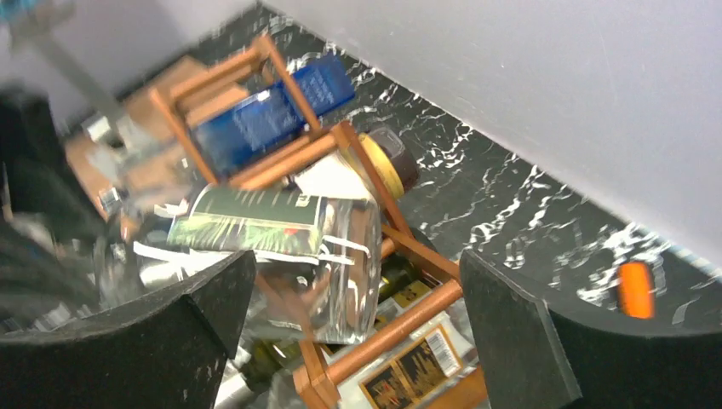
which way to nudge the arm for the blue carton @ (x=259, y=125), left or right
Format: JSON
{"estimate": "left"}
Please tell me the depth of the blue carton @ (x=259, y=125) as seen from the camera. [inches] Format: JSON
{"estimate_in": 15.9}
